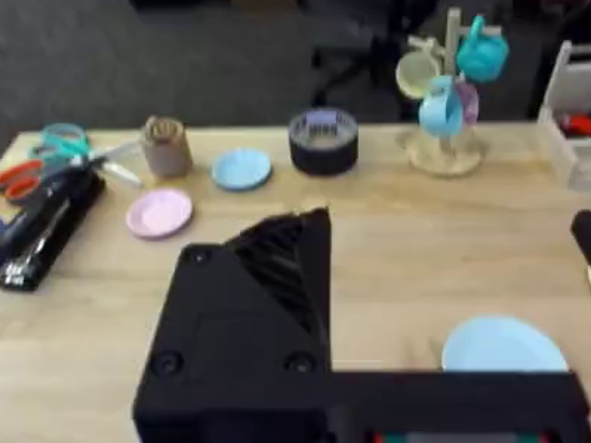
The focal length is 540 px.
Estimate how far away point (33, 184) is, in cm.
70.6
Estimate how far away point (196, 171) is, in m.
0.74
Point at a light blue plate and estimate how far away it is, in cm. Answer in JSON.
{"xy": [240, 171], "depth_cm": 73.3}
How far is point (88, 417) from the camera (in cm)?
48.7
